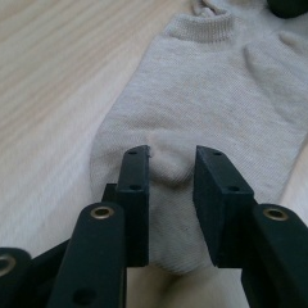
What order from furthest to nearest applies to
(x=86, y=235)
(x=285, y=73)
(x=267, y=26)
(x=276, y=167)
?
(x=267, y=26)
(x=285, y=73)
(x=276, y=167)
(x=86, y=235)

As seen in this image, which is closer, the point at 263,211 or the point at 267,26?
the point at 263,211

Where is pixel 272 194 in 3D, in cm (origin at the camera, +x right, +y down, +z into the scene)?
(4.2, 1.4, 9.9)

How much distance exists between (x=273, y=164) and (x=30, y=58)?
0.13 metres

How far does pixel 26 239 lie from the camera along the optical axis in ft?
0.34

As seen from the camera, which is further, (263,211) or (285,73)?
(285,73)

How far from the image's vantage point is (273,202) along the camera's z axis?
0.327 ft

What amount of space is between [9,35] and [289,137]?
149mm

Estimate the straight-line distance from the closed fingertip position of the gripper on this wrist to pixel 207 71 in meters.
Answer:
0.05

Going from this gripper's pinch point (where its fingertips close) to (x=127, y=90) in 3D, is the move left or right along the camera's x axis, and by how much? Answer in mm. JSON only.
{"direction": "left", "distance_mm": 18}

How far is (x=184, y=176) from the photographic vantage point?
0.10 m

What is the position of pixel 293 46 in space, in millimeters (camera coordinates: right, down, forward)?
(69, -54, 141)

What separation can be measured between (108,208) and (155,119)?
52 millimetres

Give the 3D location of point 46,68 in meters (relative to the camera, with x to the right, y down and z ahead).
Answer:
(-0.055, -0.043, 0.139)

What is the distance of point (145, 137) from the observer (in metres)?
0.11

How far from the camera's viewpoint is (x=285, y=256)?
5.6 centimetres

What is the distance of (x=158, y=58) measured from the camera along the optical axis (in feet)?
0.44

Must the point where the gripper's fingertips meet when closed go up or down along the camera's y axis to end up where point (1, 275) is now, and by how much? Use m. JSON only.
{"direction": "down", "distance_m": 0.016}

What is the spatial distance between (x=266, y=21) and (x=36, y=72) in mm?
126

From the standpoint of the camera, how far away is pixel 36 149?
0.393 feet

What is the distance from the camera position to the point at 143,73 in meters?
0.13

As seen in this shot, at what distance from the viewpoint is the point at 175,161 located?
0.10 metres

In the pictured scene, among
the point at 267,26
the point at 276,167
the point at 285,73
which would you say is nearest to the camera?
the point at 276,167

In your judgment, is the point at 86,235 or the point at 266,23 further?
the point at 266,23

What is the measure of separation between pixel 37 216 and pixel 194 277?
64 mm

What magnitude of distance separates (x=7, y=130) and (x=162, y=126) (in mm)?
70

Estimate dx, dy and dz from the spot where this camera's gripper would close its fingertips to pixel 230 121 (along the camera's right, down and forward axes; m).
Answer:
(0.025, -0.021, 0.001)
